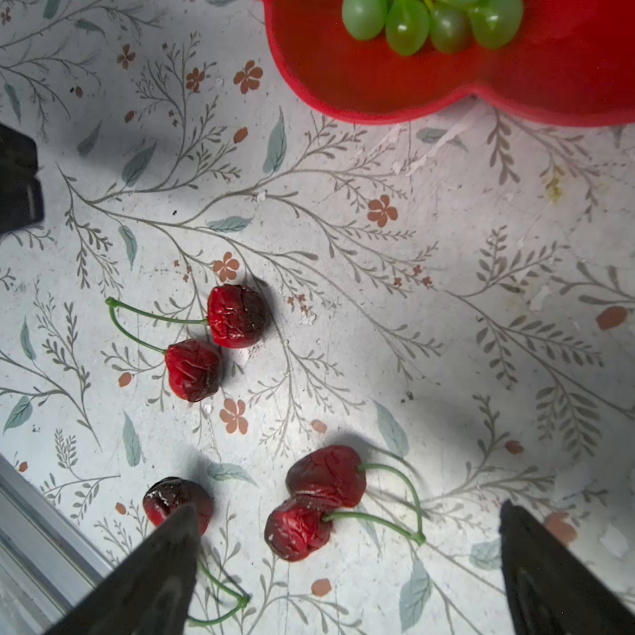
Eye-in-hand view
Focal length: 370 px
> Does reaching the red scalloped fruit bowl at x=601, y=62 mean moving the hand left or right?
Right
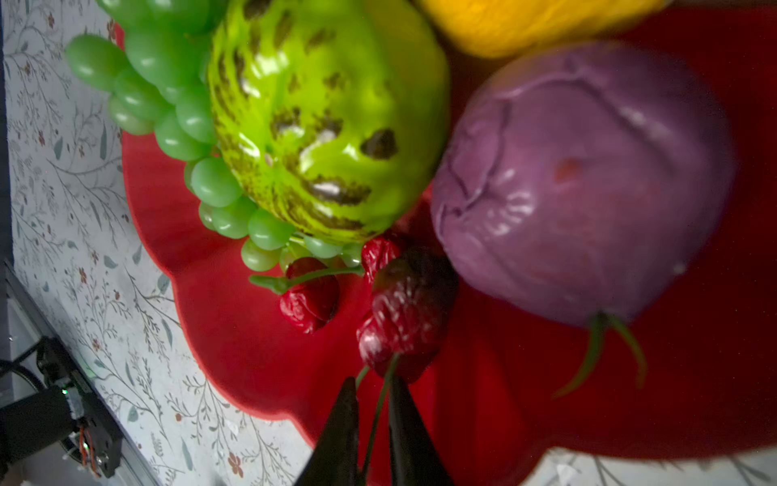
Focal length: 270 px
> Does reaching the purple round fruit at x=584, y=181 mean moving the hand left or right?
Right
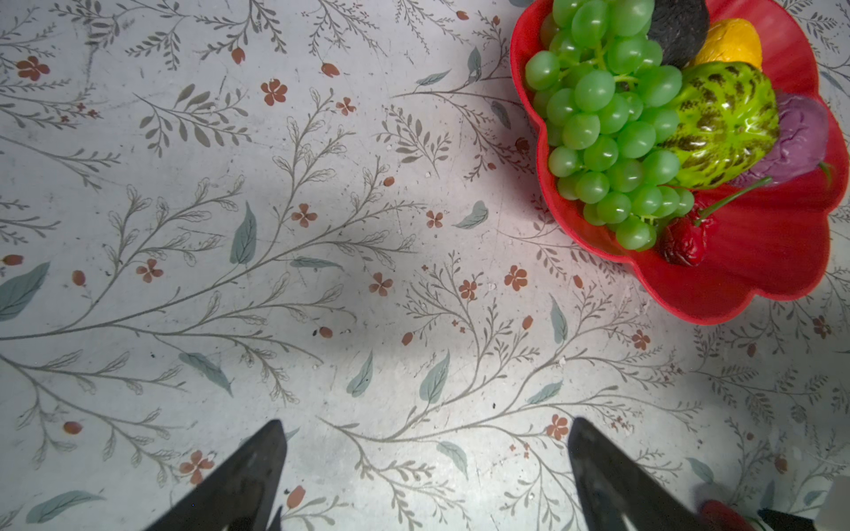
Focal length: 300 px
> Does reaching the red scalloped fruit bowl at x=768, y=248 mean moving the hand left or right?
Right
